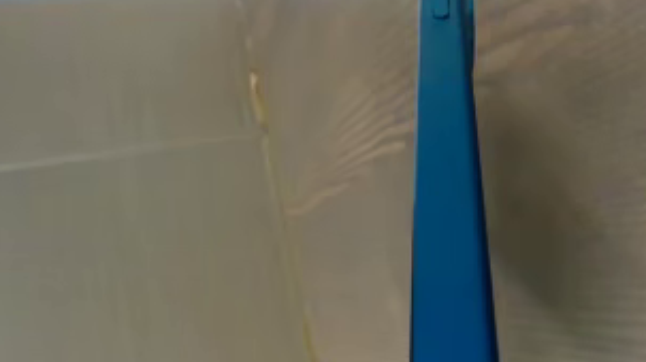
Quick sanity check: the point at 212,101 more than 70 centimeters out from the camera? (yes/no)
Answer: yes
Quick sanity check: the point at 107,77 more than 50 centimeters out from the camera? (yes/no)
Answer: yes
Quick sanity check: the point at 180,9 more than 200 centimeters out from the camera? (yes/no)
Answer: no
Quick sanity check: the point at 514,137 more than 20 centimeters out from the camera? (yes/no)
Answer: yes
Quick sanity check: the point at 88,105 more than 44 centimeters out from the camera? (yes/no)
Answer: yes
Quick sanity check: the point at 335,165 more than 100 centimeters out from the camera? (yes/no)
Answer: no
